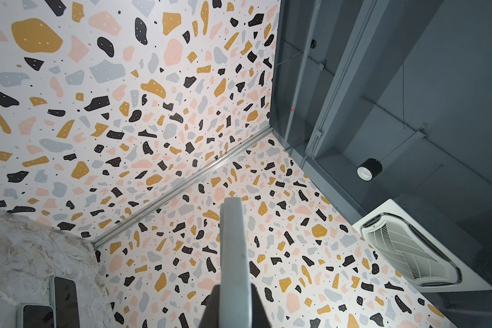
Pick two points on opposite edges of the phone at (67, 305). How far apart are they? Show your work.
Physical size ≈ 6.1 cm
Edge pixels: (53, 307), (78, 305)
Apparent size = √((78 - 53)² + (307 - 305)²) = 25 px
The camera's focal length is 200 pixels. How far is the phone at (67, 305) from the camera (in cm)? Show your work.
Depth = focal length × physical size / apparent size = 200 × 6.1 / 25 = 48.8 cm
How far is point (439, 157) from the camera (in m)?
2.153
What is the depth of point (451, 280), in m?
1.903
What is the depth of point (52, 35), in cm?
37.4
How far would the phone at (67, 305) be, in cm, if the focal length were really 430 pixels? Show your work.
Depth = focal length × physical size / apparent size = 430 × 6.1 / 25 = 104.9 cm
